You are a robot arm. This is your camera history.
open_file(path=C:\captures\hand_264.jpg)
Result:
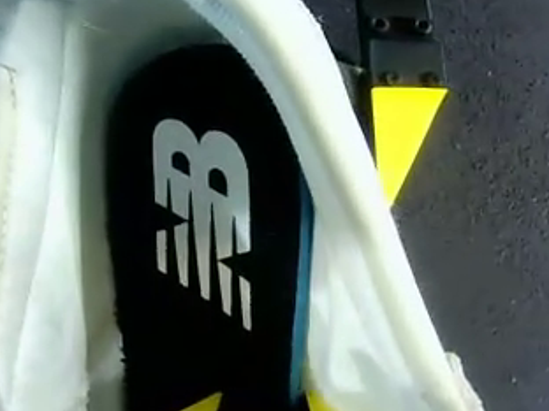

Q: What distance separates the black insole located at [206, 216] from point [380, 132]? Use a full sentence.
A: In the real scene, the black insole located at [206, 216] and point [380, 132] are separated by 2.0 inches, point to point.
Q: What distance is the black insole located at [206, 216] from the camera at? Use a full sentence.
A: Seen from the camera, the black insole located at [206, 216] lies at a depth of 4.0 inches.
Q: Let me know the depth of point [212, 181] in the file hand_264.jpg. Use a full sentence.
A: Point [212, 181] in the file hand_264.jpg sits 4.0 inches from the camera.
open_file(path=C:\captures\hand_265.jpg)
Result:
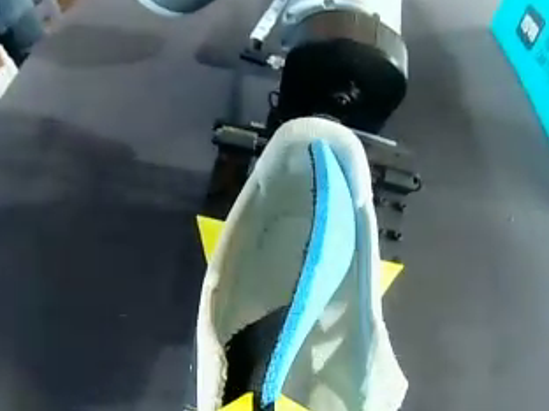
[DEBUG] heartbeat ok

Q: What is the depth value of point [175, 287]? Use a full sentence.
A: The distance from the camera to point [175, 287] is 9.2 inches.
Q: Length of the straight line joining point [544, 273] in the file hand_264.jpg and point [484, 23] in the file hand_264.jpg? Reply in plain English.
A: Straight-line distance, point [544, 273] in the file hand_264.jpg to point [484, 23] in the file hand_264.jpg: 3.9 inches.
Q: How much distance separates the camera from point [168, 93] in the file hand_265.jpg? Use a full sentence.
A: Point [168, 93] in the file hand_265.jpg has a depth from the camera of 13.1 inches.
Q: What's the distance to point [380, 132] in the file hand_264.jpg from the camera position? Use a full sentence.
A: The distance from the camera to point [380, 132] in the file hand_264.jpg is 3.6 inches.
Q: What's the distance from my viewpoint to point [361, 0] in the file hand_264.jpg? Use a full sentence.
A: Point [361, 0] in the file hand_264.jpg has a depth from the camera of 3.5 inches.
